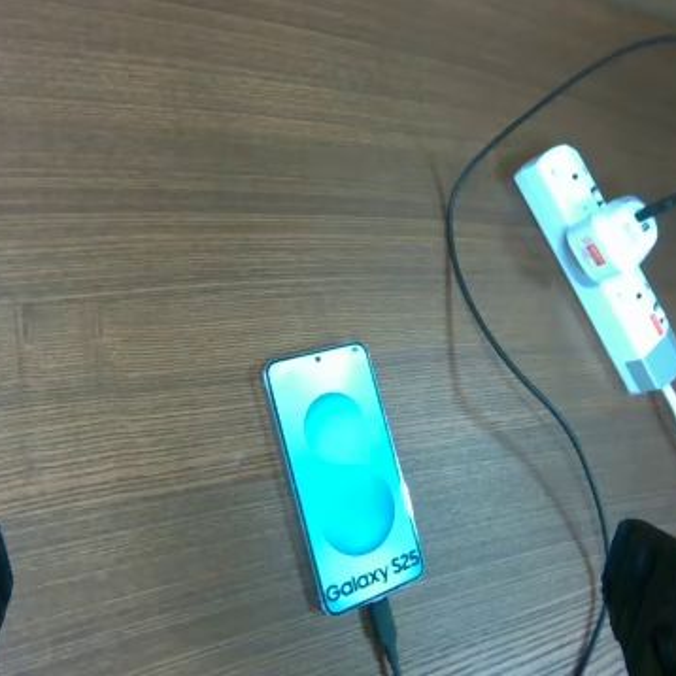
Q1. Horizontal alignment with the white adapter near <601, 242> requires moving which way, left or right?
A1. right

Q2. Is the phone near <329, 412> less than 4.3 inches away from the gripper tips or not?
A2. No.

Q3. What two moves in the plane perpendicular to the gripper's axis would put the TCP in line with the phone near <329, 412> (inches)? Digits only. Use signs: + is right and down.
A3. [0.4, 4.9]

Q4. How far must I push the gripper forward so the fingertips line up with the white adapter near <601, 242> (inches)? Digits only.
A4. 13.9

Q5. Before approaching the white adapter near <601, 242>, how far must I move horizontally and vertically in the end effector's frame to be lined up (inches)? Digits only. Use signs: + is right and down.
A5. [8.2, 2.3]

